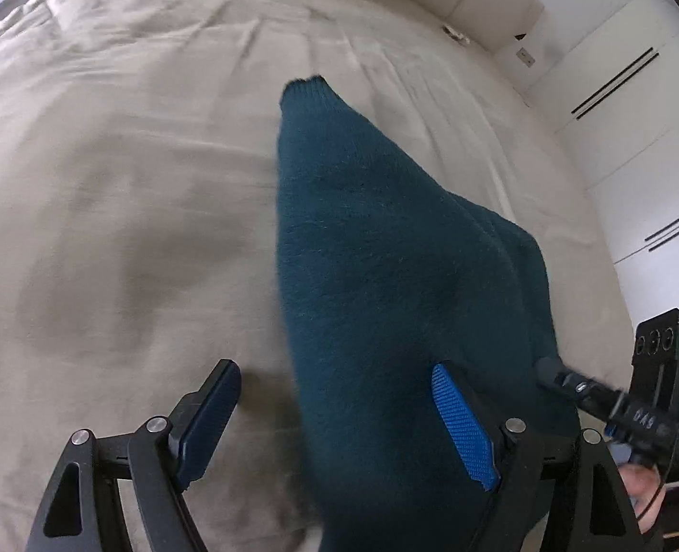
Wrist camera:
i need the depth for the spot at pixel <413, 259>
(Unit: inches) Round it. 5 in
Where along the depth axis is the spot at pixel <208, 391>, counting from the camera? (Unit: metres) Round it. 0.08 m
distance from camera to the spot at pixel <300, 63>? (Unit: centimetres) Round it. 24 cm
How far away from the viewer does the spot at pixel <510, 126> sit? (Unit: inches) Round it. 21 in
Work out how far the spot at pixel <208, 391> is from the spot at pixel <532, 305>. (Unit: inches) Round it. 9 in
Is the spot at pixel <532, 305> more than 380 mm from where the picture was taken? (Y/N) N
